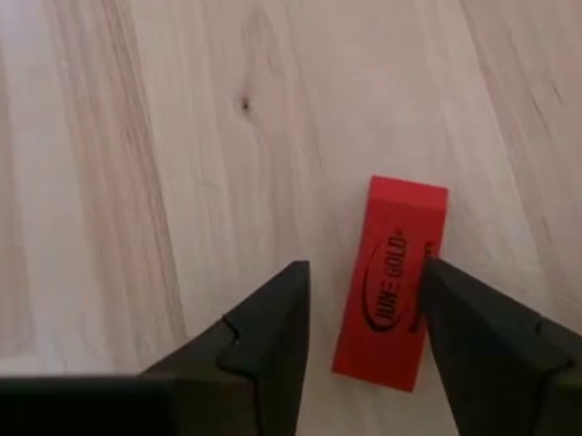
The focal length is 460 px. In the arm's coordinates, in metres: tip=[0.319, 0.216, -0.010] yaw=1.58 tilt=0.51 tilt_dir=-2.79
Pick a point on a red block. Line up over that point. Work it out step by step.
Red block: at (383, 324)
Spot straight below the gripper: (374, 280)
Offset right in the picture ≈ 0.002 m
Offset up in the picture ≈ -0.010 m
Picture right, in the arm's axes = (cos(yaw), sin(yaw)) = (cos(1.58), sin(1.58)) = (-0.009, 1.000)
Picture up, in the arm's axes = (-sin(yaw), cos(yaw)) = (-1.000, -0.009)
Move = offset right * picture right + offset up * picture up = 0.002 * (-0.009, 1.000) + (-0.010) * (-1.000, -0.009) = (0.010, 0.002) m
Goal = tip + move = (0.319, 0.216) + (0.010, 0.002) = (0.329, 0.218) m
Distance to move = sqrt(0.010^2 + 0.002^2) = 0.010 m
Lined up before moving (within 0.02 m)? 0.010 < 0.02, so yes
